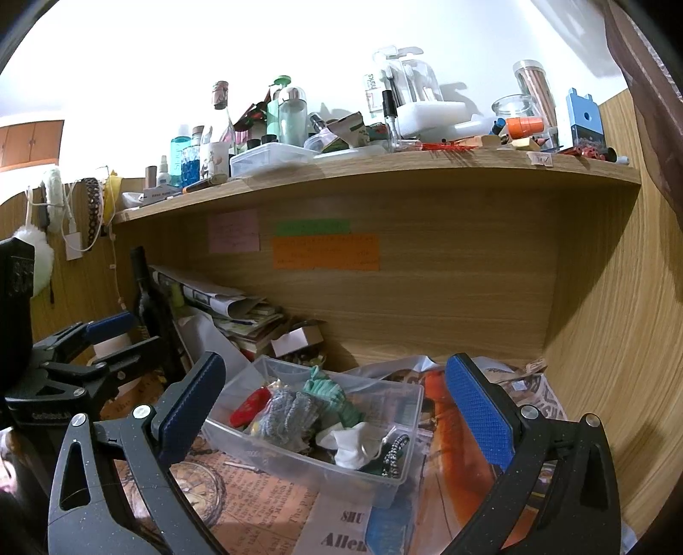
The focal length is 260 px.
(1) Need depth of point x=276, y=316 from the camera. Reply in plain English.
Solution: The camera sees point x=276, y=316 at a depth of 48.9 centimetres.
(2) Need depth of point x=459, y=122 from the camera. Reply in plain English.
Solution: The camera sees point x=459, y=122 at a depth of 21.0 centimetres.
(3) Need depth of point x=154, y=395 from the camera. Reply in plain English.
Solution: The camera sees point x=154, y=395 at a depth of 38.9 centimetres.
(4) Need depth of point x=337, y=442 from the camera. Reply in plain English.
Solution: The camera sees point x=337, y=442 at a depth of 24.5 centimetres.
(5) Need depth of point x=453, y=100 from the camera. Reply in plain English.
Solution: The camera sees point x=453, y=100 at a depth of 32.7 centimetres.
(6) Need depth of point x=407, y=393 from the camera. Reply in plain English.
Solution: The camera sees point x=407, y=393 at a depth of 33.6 centimetres.
